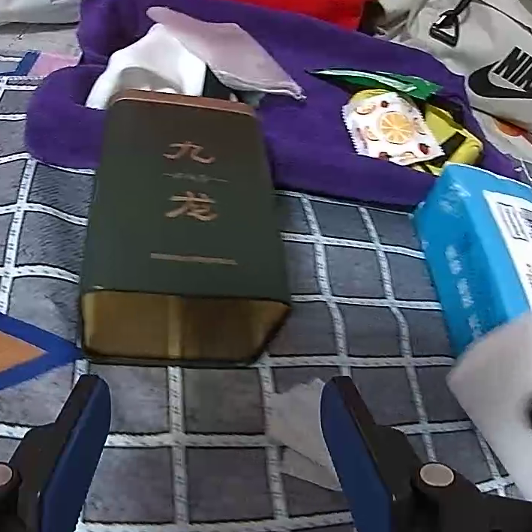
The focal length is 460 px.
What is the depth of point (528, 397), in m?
0.133
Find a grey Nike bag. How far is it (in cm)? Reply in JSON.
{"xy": [500, 63], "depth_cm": 39.6}
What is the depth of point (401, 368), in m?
0.232
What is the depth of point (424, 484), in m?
0.072
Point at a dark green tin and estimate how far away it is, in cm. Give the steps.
Location: (181, 227)
Edge pixels: (88, 223), (278, 223)
Size in pixels = 278 - 88 = 190 px
Actual size ≈ 7.5 cm
Depth = focal length * actual size / size in pixels = 460 * 7.5 / 190 = 18.2 cm
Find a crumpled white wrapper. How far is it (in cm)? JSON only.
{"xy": [302, 410], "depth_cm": 20.7}
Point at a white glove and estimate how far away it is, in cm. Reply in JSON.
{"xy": [141, 63], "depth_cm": 25.7}
